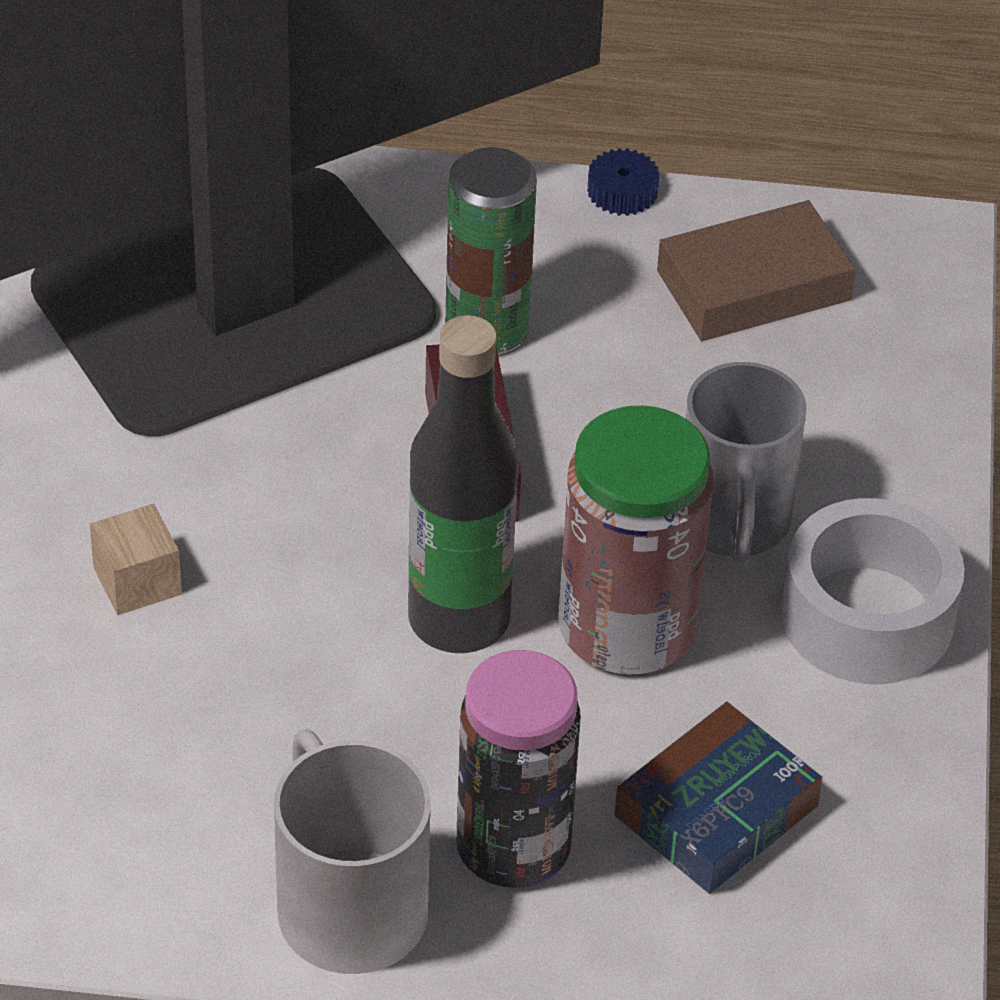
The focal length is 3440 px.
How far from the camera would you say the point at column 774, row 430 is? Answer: 205 centimetres
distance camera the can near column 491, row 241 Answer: 207 centimetres
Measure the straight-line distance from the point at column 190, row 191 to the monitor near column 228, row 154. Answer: 5 centimetres
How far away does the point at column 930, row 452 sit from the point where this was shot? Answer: 211 centimetres
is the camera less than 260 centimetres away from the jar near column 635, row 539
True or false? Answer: True
